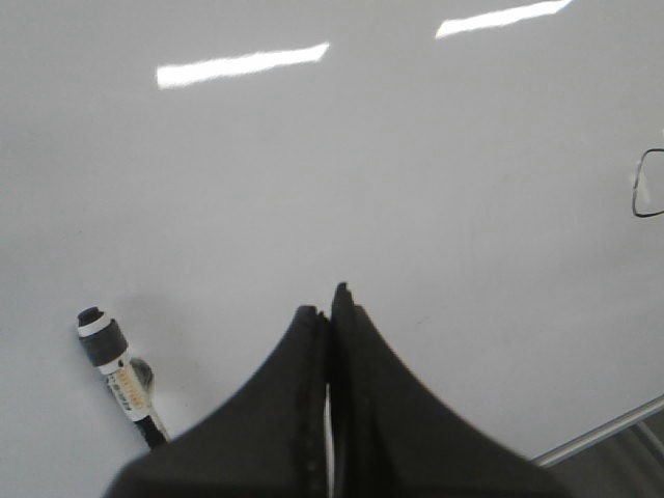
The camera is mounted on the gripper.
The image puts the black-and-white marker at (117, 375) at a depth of 13.1 inches.
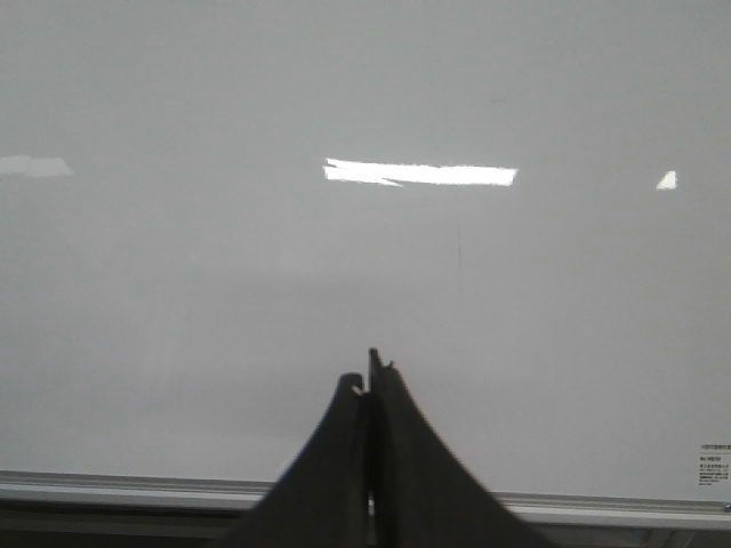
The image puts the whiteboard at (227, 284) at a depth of 14.5 inches.
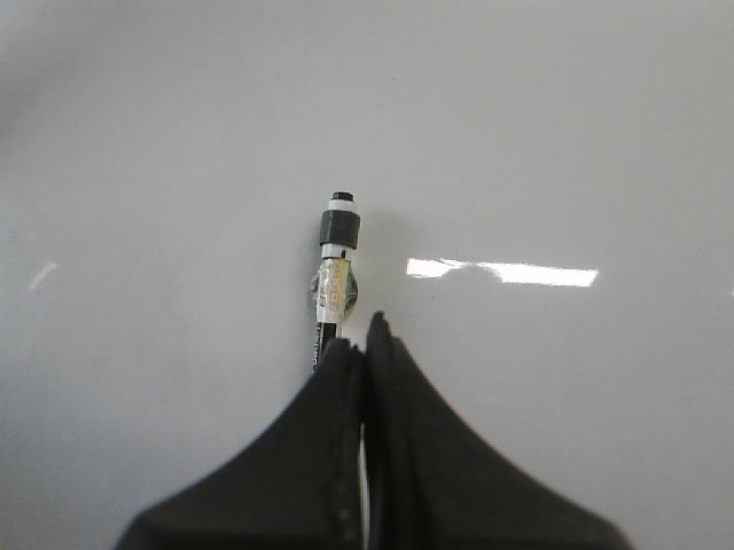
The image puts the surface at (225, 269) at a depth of 14.4 inches.
